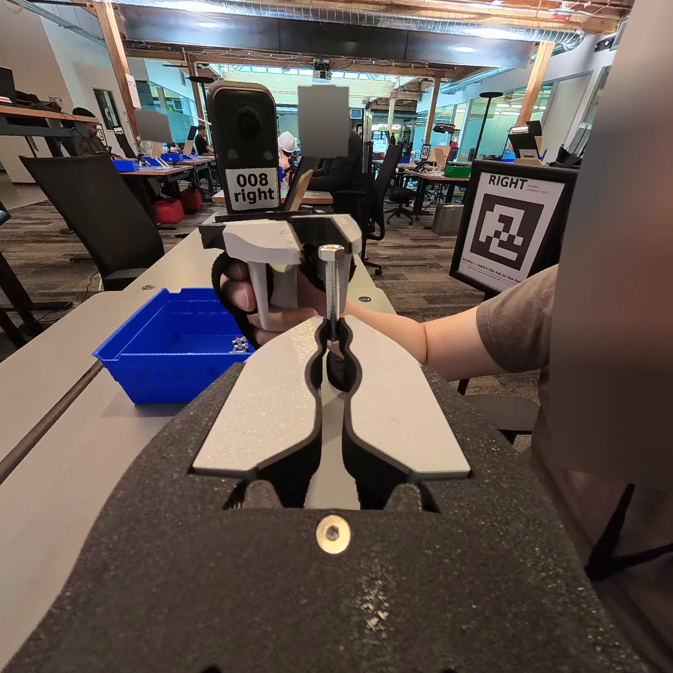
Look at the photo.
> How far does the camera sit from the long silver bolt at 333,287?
about 4.8 in
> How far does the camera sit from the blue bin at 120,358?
about 14.3 in
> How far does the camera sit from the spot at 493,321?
about 14.3 in
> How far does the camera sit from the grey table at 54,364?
about 19.5 in
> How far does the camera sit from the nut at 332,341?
about 5.2 in
